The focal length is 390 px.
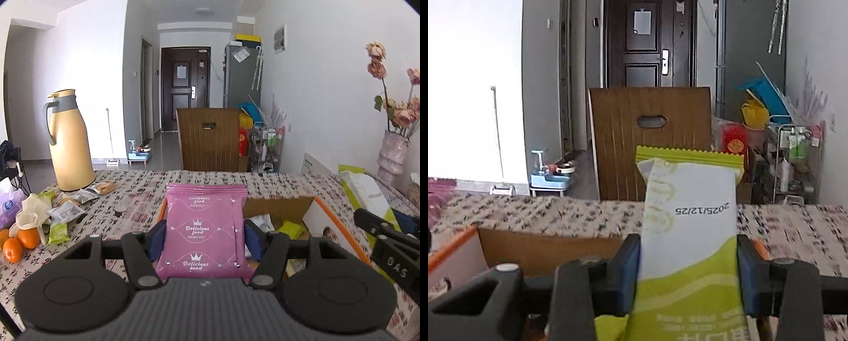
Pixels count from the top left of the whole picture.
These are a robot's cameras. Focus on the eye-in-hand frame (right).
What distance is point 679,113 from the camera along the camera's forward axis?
48.69 inches

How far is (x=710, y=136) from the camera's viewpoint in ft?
4.057

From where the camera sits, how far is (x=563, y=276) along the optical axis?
0.088 m

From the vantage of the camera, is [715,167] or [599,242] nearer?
[715,167]

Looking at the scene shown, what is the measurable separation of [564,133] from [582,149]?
38.7 centimetres

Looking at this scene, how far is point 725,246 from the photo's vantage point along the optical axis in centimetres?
12.9

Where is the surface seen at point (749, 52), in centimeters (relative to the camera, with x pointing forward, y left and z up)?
(286.8, -87.0, 94.2)

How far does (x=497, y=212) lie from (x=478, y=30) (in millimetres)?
2509

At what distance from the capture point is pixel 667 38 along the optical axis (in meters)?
4.591

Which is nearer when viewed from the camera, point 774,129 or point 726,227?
point 726,227

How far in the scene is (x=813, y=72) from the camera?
2.084 metres

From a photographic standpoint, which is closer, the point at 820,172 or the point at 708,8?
the point at 820,172

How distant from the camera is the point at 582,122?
408.0 centimetres

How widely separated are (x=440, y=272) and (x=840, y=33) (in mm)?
1875

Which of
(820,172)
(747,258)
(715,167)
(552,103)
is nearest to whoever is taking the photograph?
(747,258)

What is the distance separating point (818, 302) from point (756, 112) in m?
2.624

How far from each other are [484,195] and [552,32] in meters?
2.838

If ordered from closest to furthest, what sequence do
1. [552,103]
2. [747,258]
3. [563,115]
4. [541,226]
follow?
[747,258]
[541,226]
[552,103]
[563,115]

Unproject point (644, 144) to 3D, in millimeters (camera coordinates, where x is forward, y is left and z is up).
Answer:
(1224, -19, 82)

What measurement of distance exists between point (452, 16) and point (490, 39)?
1.406 feet

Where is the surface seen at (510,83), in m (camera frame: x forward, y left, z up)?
(2.754, 0.977, 0.640)

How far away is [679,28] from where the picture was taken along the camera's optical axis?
4.531 meters

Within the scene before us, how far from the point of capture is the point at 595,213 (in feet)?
2.163
